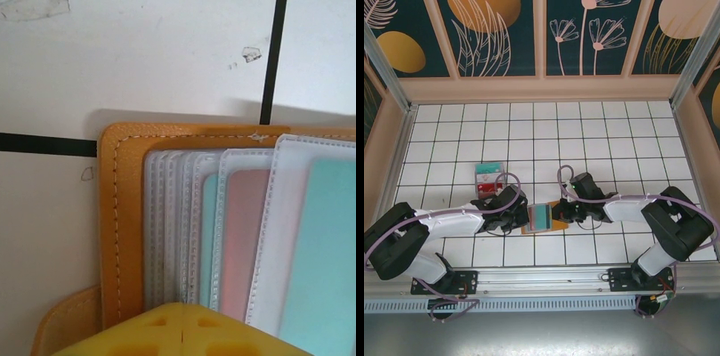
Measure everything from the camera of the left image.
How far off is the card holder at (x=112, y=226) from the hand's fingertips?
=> 3.2 cm
